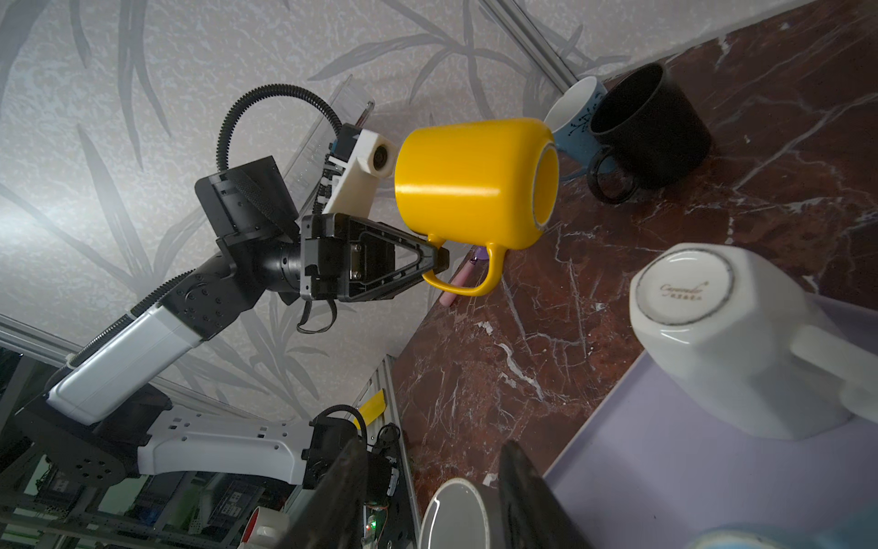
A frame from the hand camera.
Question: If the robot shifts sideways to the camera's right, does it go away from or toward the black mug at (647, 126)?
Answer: toward

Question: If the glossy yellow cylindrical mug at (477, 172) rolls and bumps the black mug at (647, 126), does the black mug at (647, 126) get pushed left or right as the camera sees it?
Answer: right

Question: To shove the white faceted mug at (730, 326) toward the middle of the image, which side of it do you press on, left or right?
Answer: right

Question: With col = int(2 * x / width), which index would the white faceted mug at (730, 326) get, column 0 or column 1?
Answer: column 1

